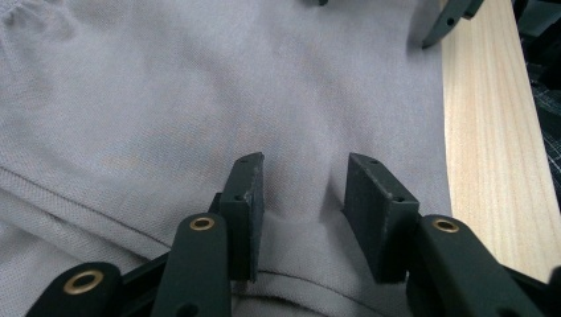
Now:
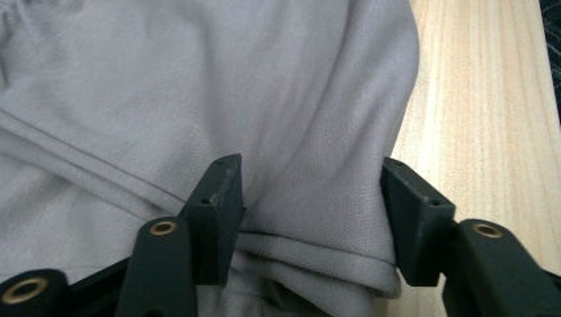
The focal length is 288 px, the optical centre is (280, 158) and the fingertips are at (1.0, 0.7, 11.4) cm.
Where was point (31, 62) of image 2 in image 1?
[6, 91]
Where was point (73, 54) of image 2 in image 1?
[57, 86]
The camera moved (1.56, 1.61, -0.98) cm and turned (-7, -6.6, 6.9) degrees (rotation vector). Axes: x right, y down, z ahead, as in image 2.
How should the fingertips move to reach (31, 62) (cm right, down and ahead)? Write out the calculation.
In image 1: (6, 91)
Lens distortion: small
Corrected for the turn = (6, 91) rotated by (7, 6.6, -6.9) degrees = (49, 91)
Disparity in y = 91 - 62 = 29 px
Pixels from centre = 91 - 158 = -67 px
Depth = (focal length * move down - pixels from centre * move ahead) / disparity = (288 * 1.61 - (-67) * (-0.98)) / 29 = (463.68 - 65.66) / 29 = 398.02 / 29 = 13.7 cm
Right of the camera ≈ -12.0 cm
Down from the camera ≈ -4.6 cm
From the fingertips = (right, down, depth) - fingertips = (-12.0, -4.6, 13.7) - (1.0, 0.7, 11.4) = (-13.0, -5.3, 2.3) cm
Between the fingers? no
